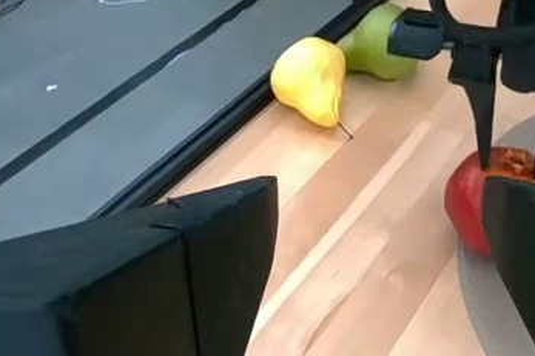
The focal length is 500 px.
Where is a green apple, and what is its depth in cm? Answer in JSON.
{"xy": [375, 39], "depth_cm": 55.9}
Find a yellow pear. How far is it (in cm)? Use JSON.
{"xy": [309, 79], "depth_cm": 50.7}
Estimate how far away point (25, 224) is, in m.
1.537
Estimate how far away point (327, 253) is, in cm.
43.1
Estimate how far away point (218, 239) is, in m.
0.073
